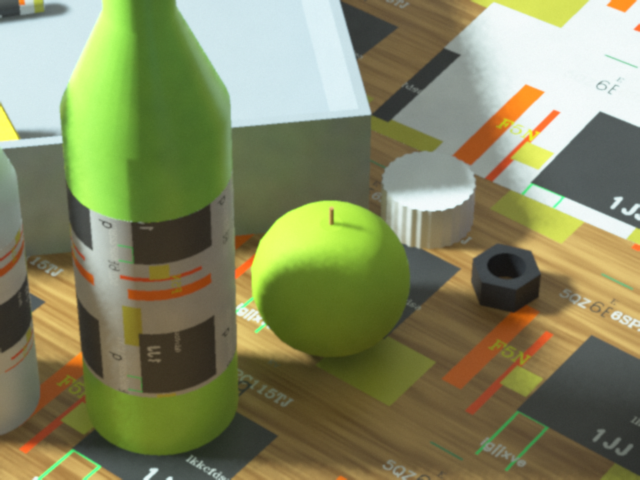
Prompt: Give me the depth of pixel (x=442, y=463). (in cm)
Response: about 107.1 cm

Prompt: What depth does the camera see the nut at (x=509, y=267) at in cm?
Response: about 116.8 cm

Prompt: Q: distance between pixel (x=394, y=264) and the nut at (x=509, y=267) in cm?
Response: about 9.9 cm

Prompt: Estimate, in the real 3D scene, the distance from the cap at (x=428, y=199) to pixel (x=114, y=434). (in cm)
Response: about 22.2 cm

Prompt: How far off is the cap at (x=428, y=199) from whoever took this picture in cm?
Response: about 117.8 cm

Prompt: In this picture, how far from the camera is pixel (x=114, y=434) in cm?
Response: about 107.4 cm

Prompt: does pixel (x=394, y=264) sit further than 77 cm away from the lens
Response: yes

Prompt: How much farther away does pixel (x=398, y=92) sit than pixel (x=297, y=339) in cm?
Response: about 19.8 cm

